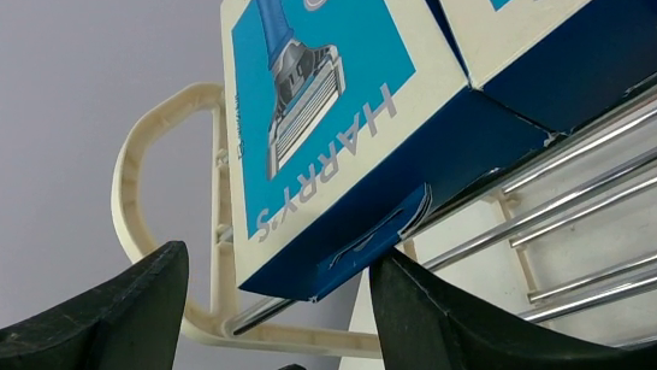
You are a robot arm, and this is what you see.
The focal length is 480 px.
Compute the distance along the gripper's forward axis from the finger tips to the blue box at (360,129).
about 16 millimetres
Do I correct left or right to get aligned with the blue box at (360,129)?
right
